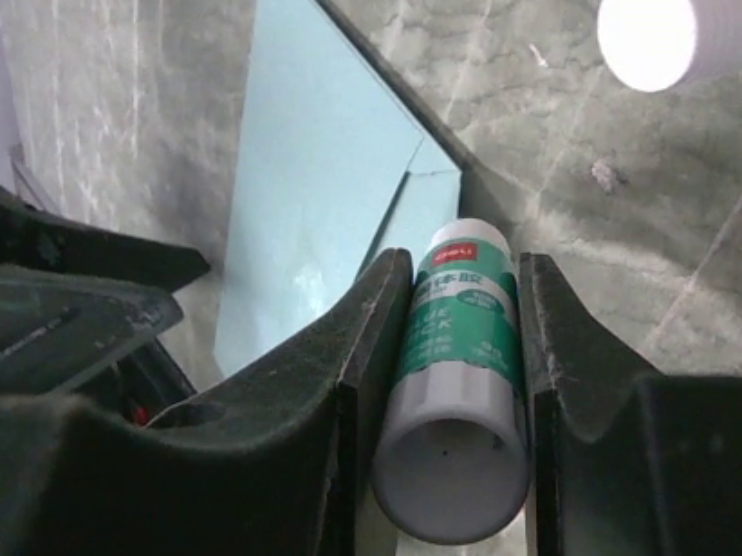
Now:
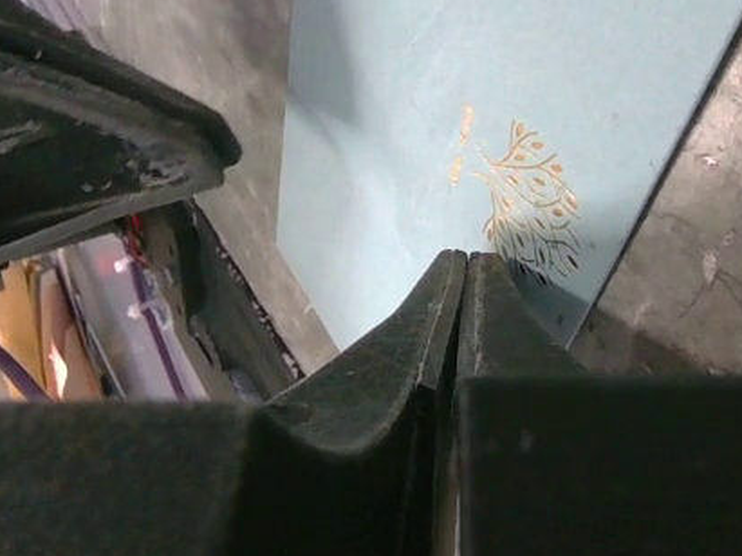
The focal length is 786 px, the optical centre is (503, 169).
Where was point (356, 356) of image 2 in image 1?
on the gripper
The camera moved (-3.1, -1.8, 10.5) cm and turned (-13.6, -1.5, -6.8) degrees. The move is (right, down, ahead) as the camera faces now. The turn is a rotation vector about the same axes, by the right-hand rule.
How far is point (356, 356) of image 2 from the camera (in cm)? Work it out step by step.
Same point in image 1: it moves with the camera, so can't triangulate
Estimated depth ≈ 9.2 cm
